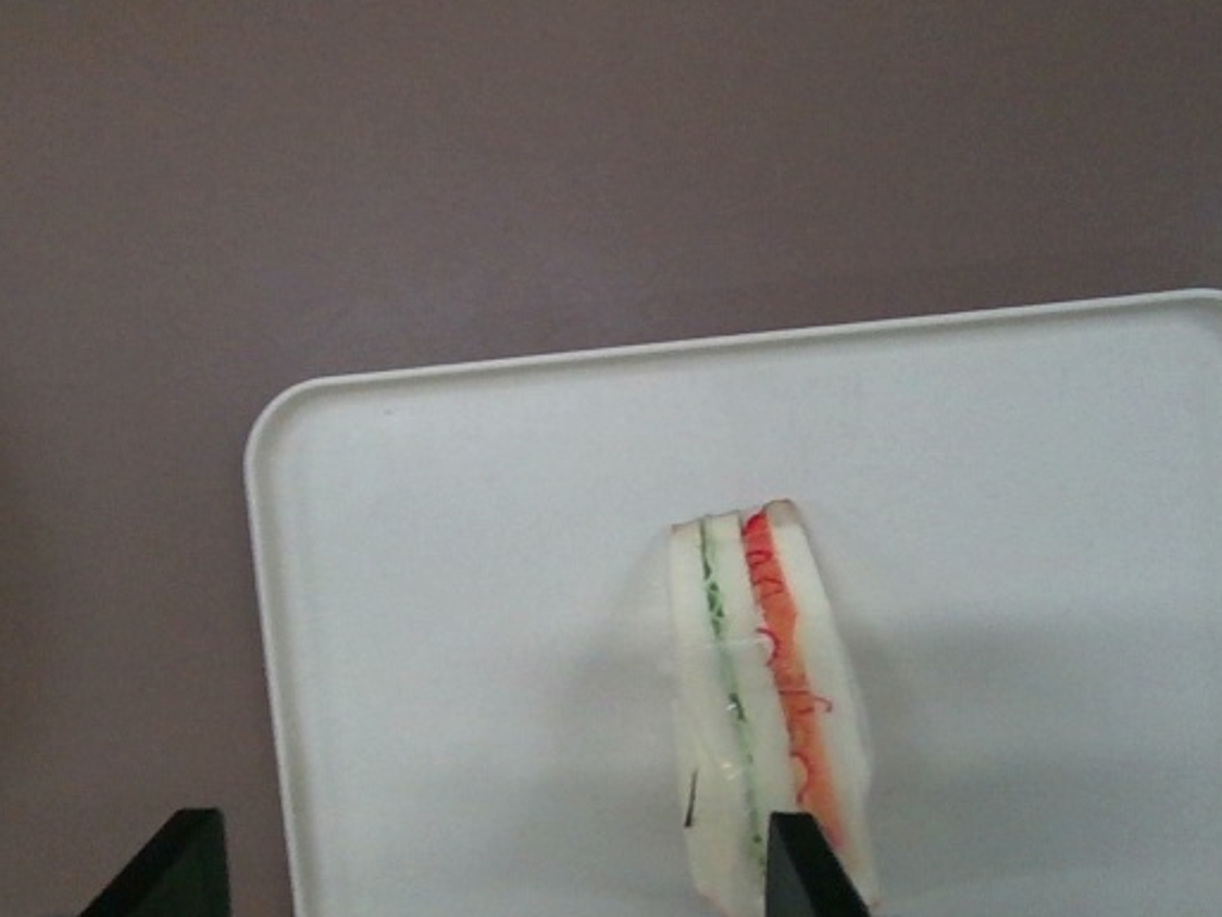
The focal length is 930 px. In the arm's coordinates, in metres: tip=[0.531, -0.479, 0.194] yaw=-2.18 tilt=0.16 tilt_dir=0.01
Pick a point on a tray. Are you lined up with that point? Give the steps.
Tray: pixel (1051, 494)
Going straight down, the gripper lands at: (586, 647)
Gap right in the image: about 0.170 m
Gap up in the image: about 0.057 m
Image right, in the arm's axes = (cos(yaw), sin(yaw)) = (cos(-2.18), sin(-2.18)) = (-0.572, -0.820)
Image up, in the arm's axes = (-sin(yaw), cos(yaw)) = (0.820, -0.572)
Move = gap right * image right + gap up * image up = 0.170 * (-0.572, -0.820) + 0.057 * (0.820, -0.572) = (-0.050, -0.172) m
Target = tip + move = (0.531, -0.479) + (-0.050, -0.172) = (0.481, -0.651) m
Distance to move = sqrt((-0.050)^2 + (-0.172)^2) = 0.179 m
Lined up (within 0.02 m)? 0.179 >= 0.02, so no
